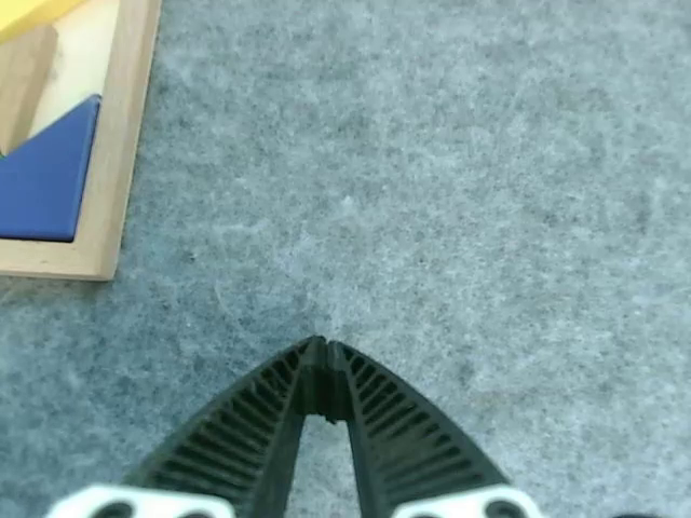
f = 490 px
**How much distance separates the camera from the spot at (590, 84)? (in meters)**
0.168 m

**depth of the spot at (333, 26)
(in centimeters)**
17.0 cm

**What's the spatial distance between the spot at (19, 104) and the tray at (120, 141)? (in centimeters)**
3.9 cm

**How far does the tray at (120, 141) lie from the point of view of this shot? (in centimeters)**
14.9 cm

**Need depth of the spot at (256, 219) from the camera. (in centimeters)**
15.3 cm

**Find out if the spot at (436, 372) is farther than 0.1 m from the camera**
yes

